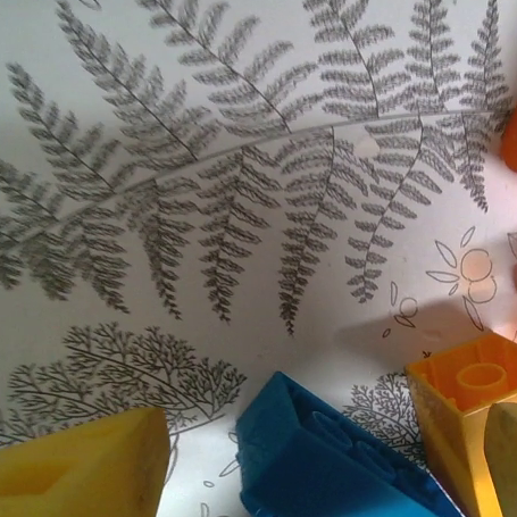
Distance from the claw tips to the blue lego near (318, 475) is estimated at 13 millimetres.
